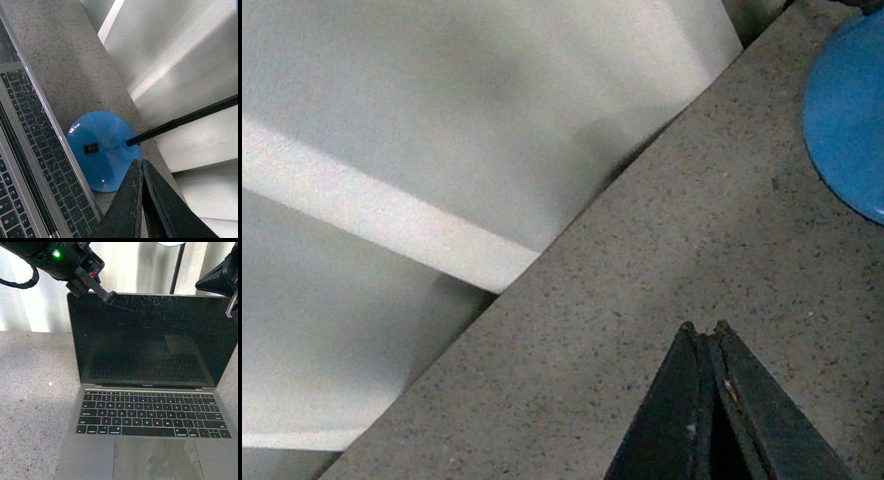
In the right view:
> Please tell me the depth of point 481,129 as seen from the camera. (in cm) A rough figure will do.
32 centimeters
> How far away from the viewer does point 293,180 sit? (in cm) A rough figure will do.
27 centimeters
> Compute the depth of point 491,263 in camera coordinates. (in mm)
376 millimeters
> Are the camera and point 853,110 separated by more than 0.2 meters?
yep
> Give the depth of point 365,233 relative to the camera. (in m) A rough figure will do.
0.32 meters
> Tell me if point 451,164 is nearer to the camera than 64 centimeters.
yep
